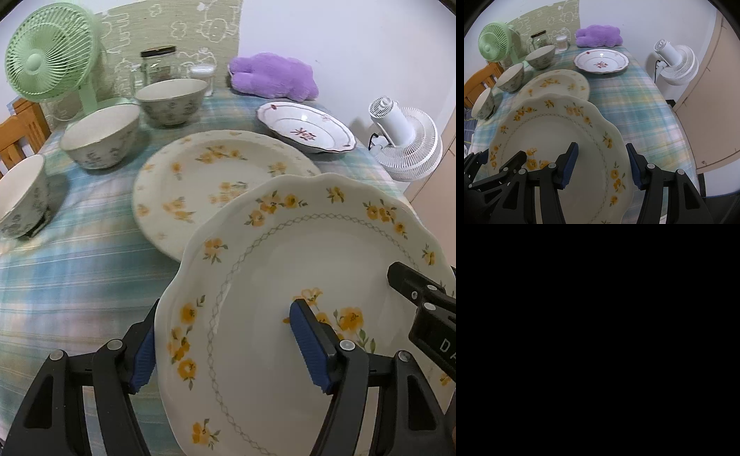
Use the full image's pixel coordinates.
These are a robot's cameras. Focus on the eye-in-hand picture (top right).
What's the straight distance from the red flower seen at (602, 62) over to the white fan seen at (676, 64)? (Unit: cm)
About 43.0 centimeters
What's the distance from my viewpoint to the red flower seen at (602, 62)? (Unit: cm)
About 33.5 centimeters
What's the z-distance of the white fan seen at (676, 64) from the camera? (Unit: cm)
About 41.9 centimeters
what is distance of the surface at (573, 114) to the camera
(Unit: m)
About 0.132 meters
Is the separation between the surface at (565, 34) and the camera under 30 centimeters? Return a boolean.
False
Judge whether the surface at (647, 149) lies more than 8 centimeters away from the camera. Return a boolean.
True
